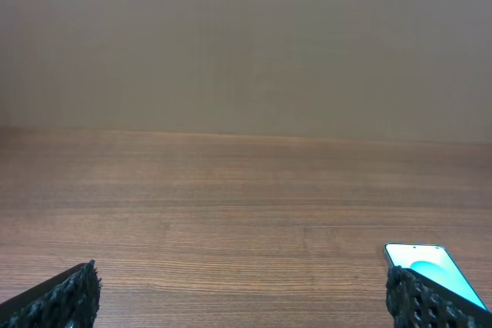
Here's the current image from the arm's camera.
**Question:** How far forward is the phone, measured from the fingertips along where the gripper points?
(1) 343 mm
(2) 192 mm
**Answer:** 2

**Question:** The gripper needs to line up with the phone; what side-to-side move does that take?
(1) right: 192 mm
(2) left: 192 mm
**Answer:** 1

